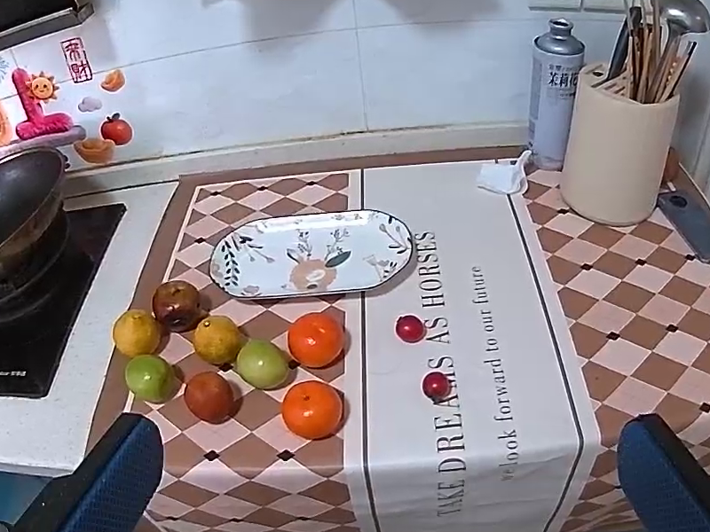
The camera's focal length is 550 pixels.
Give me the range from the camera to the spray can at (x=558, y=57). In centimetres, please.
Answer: About 75 centimetres.
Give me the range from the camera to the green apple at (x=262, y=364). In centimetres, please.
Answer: About 60 centimetres.
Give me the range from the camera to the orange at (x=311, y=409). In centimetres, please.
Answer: About 55 centimetres.
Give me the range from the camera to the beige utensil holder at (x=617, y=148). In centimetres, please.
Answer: About 69 centimetres.
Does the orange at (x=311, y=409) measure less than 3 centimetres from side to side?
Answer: Nope.
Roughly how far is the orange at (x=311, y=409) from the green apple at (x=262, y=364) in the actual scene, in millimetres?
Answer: About 84 millimetres.
